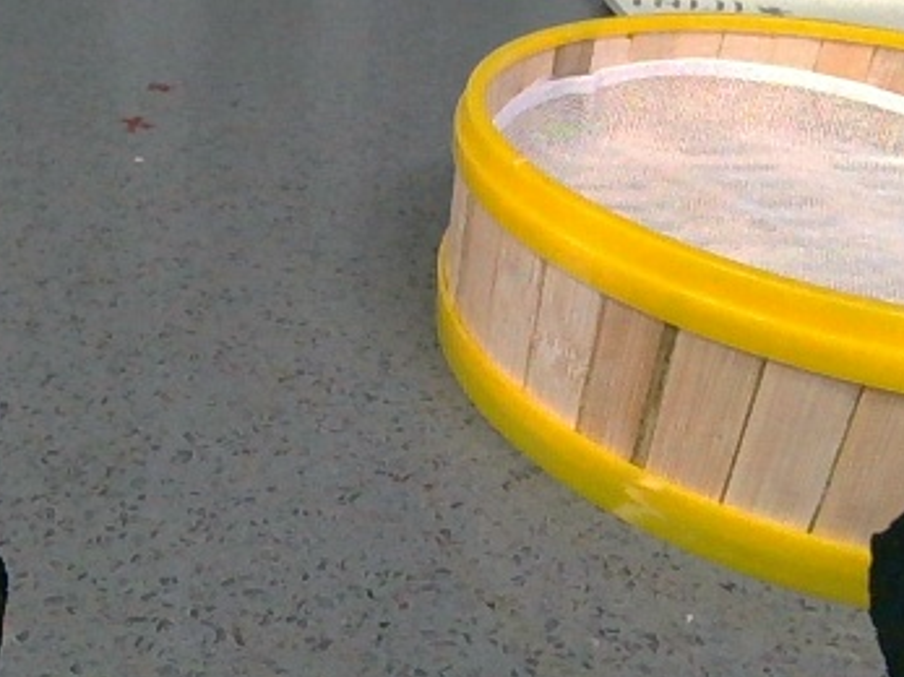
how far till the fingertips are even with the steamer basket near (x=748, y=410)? 0.093 m
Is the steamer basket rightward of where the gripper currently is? Yes
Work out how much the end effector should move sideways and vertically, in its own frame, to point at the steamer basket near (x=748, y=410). 0.073 m to the right, then 0.044 m down
